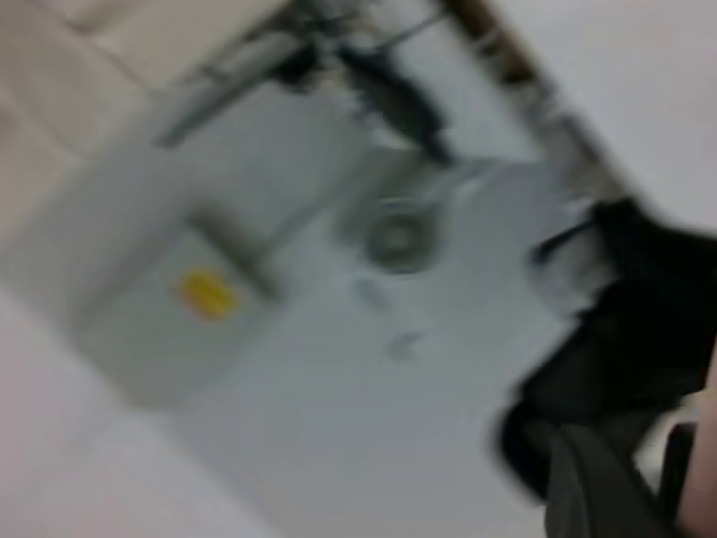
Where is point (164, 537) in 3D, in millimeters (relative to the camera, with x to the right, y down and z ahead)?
(-834, 1152, 3225)

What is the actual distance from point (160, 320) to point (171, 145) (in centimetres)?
72.9

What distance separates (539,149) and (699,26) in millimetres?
895

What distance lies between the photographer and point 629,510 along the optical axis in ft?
0.318

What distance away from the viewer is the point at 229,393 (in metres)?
3.221

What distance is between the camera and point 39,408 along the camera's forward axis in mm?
3096

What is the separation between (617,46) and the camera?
606mm

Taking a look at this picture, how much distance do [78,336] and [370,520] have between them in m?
1.479

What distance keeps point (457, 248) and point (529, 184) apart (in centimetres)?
39.4

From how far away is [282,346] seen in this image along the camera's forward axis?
10.594 ft

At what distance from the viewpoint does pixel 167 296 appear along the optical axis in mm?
3146

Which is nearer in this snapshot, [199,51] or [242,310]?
[199,51]

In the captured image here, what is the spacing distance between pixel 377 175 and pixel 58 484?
1860 mm

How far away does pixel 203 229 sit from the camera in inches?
123.17

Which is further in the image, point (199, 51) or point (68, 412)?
point (68, 412)

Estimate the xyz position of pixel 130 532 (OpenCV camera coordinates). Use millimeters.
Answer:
(-976, 1129, 3217)

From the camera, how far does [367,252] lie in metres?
3.137

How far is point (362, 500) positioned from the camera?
3.318m

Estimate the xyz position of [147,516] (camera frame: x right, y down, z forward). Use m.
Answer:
(-0.903, 1.062, 3.222)

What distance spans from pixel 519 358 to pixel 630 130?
2726mm

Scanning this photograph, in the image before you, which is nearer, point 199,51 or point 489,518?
point 199,51
